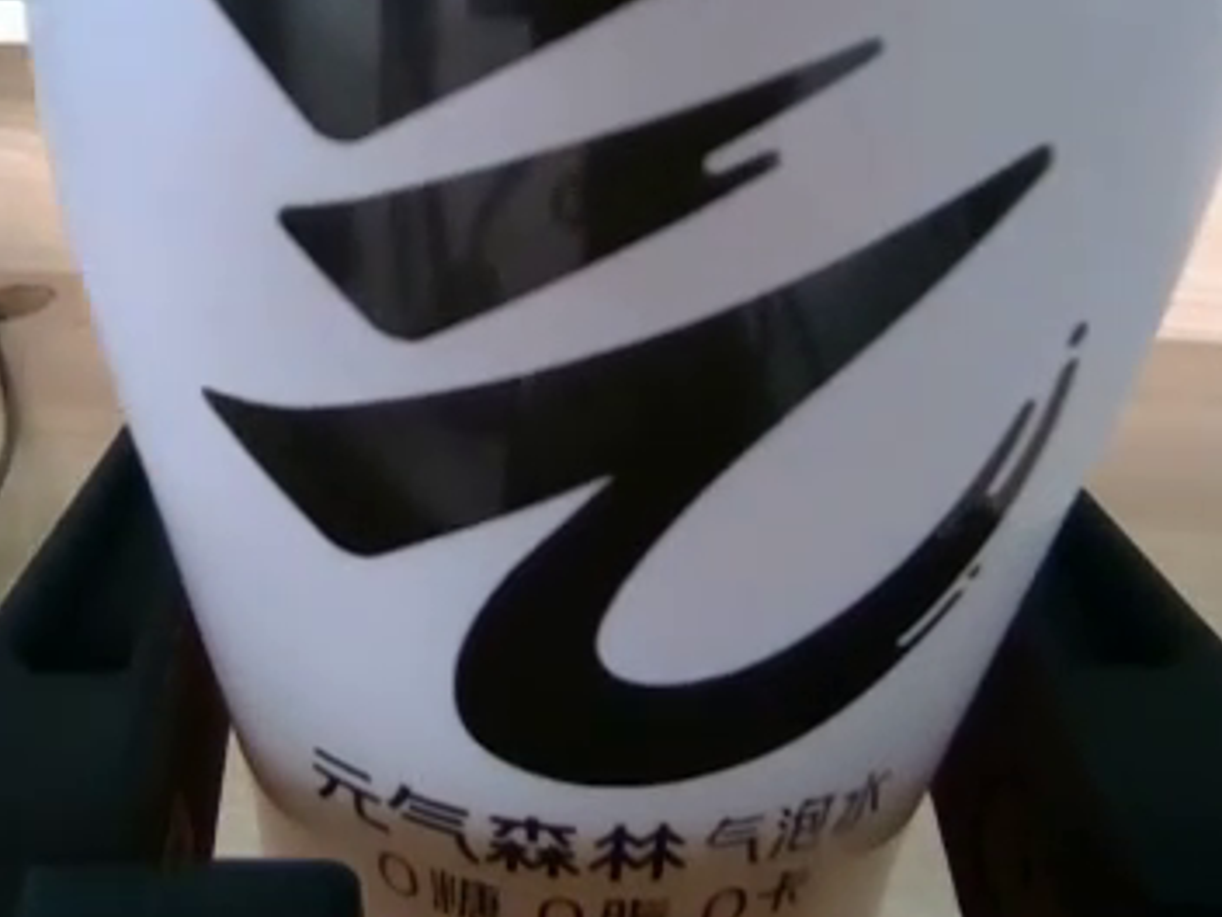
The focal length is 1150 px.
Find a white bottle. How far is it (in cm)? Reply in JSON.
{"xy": [643, 88], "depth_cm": 5.1}
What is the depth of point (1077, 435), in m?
0.068
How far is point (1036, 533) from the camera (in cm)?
7.2
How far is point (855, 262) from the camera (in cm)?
5.6
